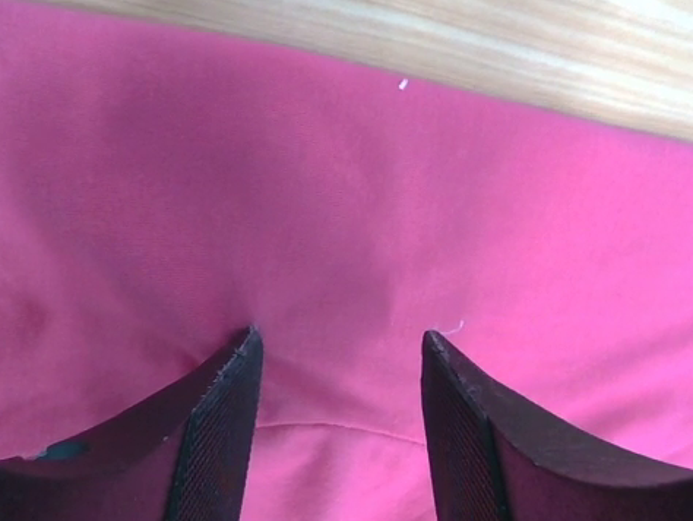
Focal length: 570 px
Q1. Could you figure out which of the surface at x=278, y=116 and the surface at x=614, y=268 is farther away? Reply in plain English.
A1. Of the surface at x=278, y=116 and the surface at x=614, y=268, the more remote from the camera is the surface at x=614, y=268.

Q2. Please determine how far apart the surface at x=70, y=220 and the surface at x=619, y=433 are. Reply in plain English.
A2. In the real scene, the surface at x=70, y=220 and the surface at x=619, y=433 are separated by 8.2 inches, point to point.

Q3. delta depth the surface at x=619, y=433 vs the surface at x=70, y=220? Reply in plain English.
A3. Along the optical axis, the surface at x=619, y=433 is offset behind the surface at x=70, y=220 by 3.7 inches.

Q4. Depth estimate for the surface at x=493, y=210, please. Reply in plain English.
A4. The range from the camera to the surface at x=493, y=210 is 6.7 inches.

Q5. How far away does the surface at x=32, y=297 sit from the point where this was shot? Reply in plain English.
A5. Seen from the camera, the surface at x=32, y=297 lies at a depth of 5.1 inches.

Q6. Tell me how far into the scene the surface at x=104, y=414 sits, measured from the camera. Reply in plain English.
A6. From where the picture was taken, the surface at x=104, y=414 is about 5.7 inches away.

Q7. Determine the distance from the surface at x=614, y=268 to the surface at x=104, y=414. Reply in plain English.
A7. The distance from the surface at x=614, y=268 to the surface at x=104, y=414 is 6.5 inches.

